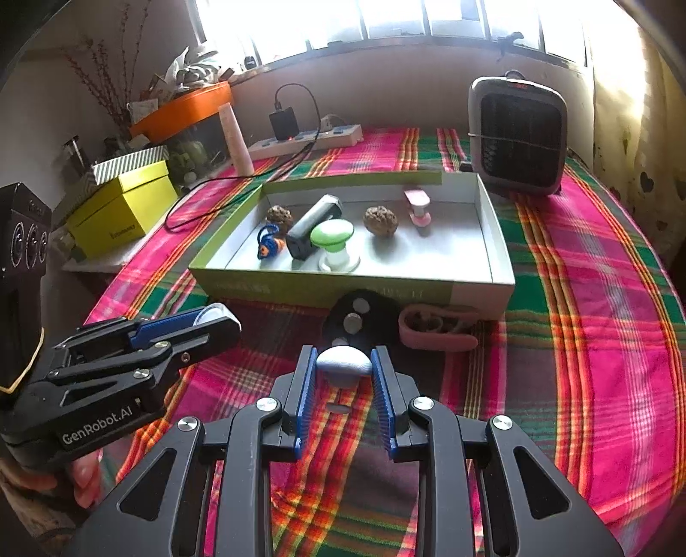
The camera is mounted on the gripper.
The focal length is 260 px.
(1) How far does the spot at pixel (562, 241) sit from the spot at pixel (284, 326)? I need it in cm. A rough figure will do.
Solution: That's roughly 26 cm.
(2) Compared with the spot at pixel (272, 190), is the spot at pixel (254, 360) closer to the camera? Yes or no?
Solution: Yes.
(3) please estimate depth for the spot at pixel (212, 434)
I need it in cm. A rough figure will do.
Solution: 7 cm or so.
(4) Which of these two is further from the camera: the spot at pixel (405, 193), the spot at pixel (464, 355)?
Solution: It would be the spot at pixel (405, 193).
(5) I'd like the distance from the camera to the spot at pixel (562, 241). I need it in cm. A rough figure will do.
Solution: Its depth is about 18 cm.
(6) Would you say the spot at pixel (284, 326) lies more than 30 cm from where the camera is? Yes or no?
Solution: No.
